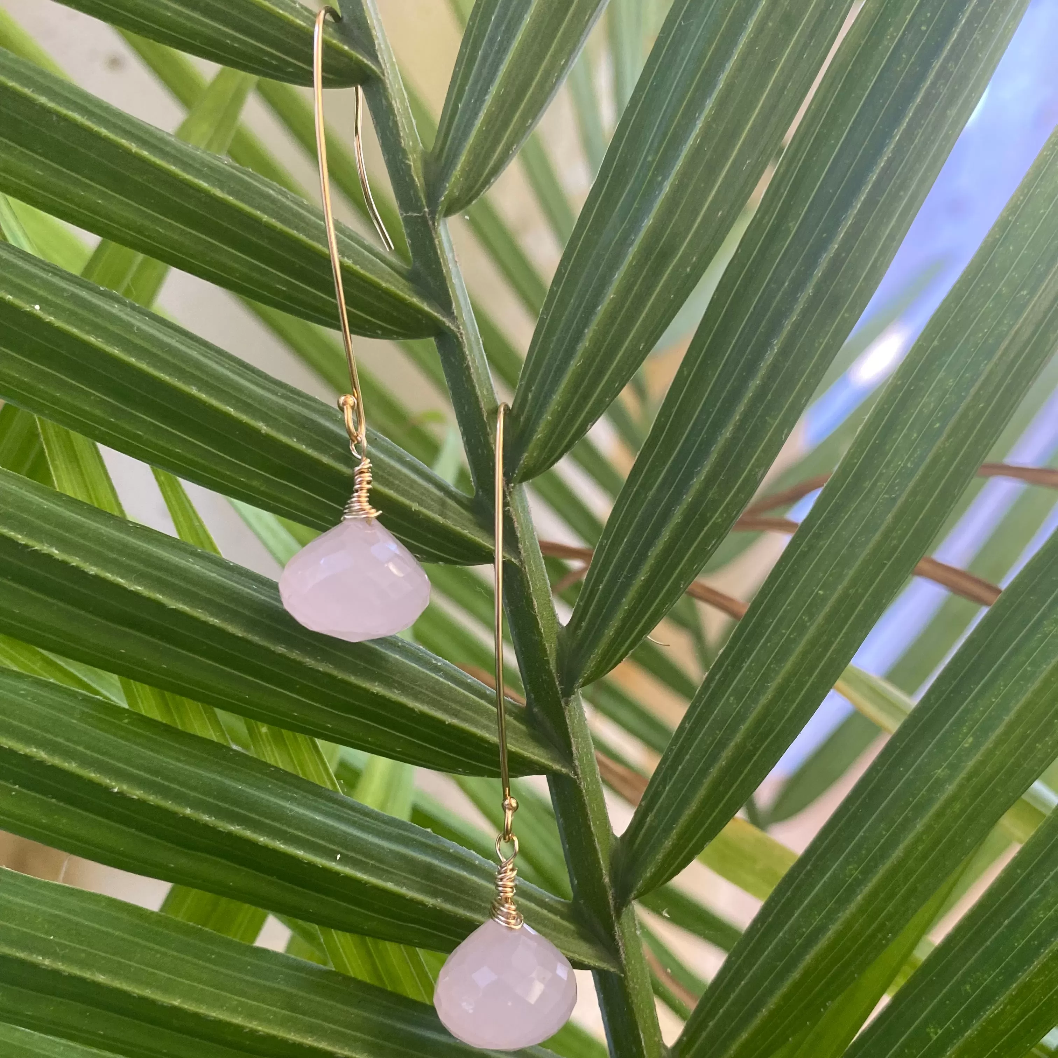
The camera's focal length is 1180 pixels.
1. Please work out how wide the faceted gemstone near (x=354, y=583) is. (Unit: inches)
About 0.5 inches.
2. What is the longest dimension of the wire-wrapped bead loop near (x=362, y=465) (inches)?
About 0.4 inches.
3. How long is the earring near (x=502, y=949) physically (inches)?
About 2.1 inches.
